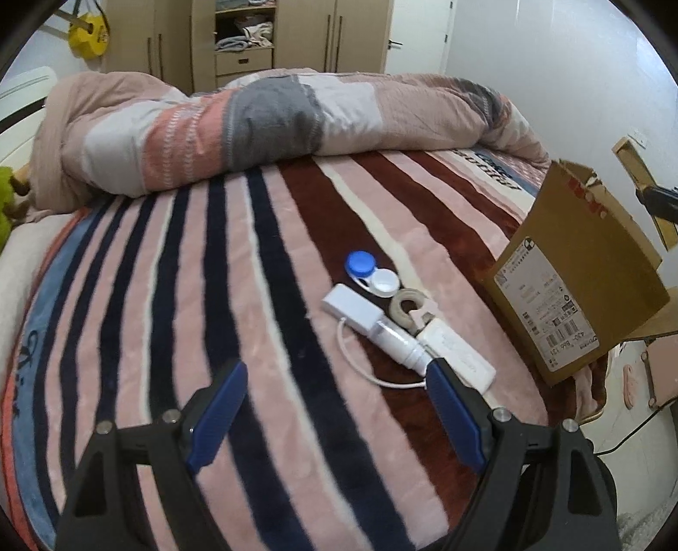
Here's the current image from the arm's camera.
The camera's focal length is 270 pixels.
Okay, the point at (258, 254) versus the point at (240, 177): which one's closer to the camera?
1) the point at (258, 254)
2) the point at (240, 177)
1) the point at (258, 254)
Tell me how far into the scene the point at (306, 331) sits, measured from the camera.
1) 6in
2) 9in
2) 9in
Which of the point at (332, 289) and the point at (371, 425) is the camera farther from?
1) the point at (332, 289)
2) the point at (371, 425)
1) the point at (332, 289)
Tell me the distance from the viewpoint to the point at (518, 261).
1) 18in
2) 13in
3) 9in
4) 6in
3) 9in
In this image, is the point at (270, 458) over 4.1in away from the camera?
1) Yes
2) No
1) Yes
